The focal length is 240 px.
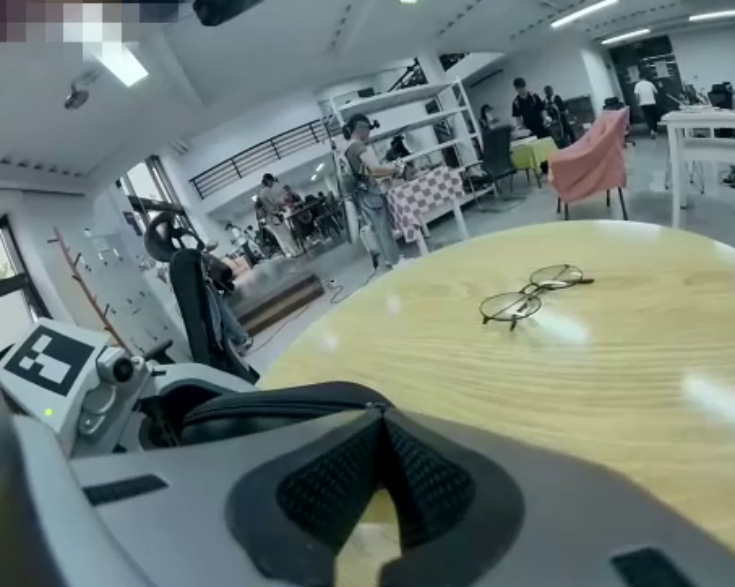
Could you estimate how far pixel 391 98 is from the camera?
2563 millimetres

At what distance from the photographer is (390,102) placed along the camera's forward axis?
270.8 centimetres

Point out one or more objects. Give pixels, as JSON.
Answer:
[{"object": "case", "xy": [263, 402]}]

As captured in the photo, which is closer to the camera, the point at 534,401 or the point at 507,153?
the point at 534,401

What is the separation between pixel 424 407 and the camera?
0.577 feet

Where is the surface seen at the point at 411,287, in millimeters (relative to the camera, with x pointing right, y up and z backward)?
(63, 8, -348)

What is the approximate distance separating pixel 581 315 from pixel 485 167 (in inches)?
116.40

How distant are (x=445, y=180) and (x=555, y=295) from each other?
2.16m

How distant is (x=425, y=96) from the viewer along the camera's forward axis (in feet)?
9.63

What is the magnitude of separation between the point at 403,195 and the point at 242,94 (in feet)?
8.91

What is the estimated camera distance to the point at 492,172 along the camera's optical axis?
8.100 ft

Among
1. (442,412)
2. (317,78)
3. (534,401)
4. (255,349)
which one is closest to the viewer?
(534,401)

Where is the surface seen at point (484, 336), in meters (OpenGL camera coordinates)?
(0.106, -0.040, -0.207)

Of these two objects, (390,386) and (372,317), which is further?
(372,317)

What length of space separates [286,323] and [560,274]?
8.509 ft

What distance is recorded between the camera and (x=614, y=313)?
145 mm

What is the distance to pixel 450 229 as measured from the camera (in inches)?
111.40

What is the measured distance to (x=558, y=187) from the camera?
1479 mm
